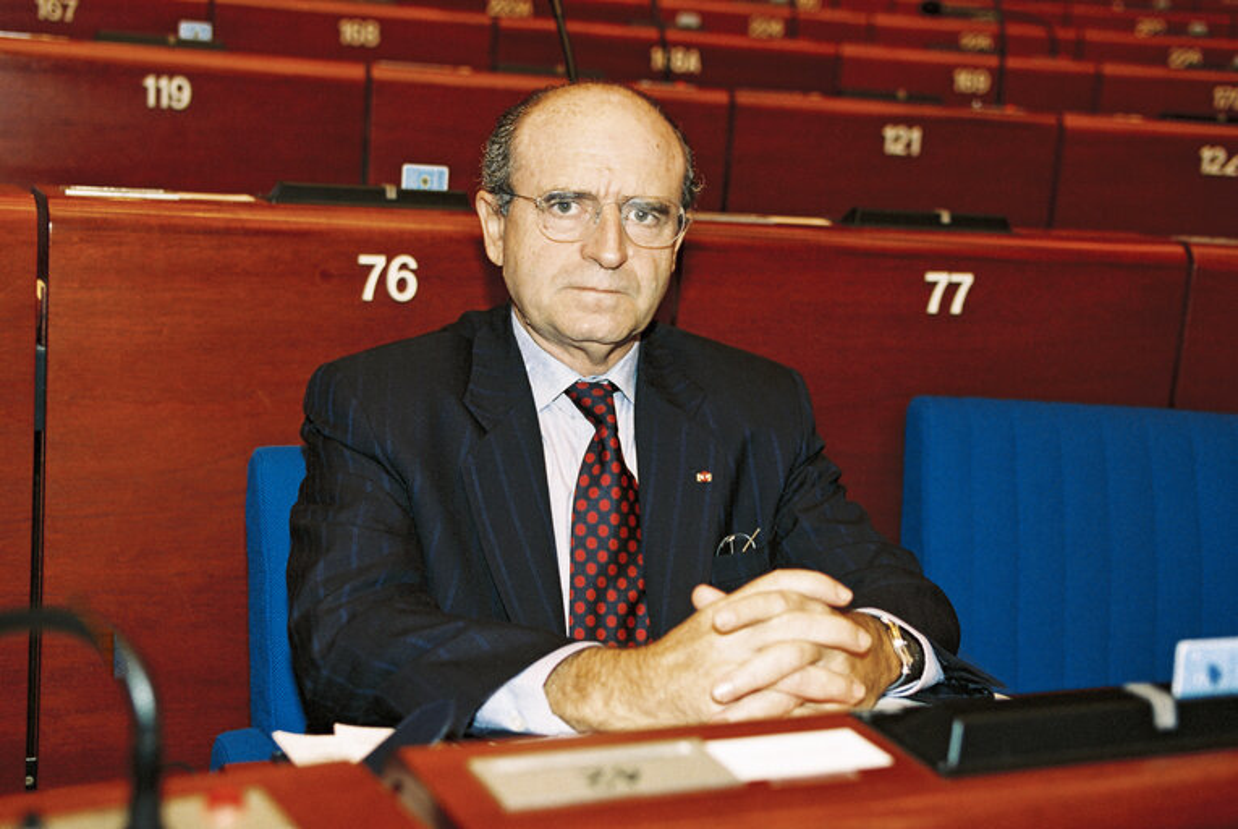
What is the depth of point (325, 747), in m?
1.172
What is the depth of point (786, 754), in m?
0.716
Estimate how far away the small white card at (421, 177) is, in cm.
206.2
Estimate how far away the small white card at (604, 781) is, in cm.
66.7
